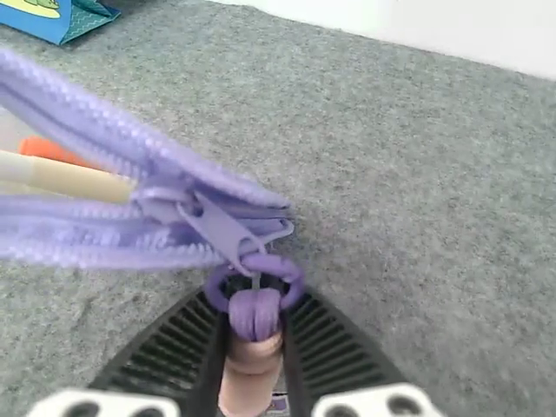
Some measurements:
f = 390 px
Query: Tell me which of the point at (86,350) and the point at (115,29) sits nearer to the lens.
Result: the point at (86,350)
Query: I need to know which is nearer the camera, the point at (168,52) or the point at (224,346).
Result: the point at (224,346)
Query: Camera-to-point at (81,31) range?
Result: 41 centimeters
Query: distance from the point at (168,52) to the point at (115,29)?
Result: 8 centimeters
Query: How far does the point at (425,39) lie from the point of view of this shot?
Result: 38 centimeters
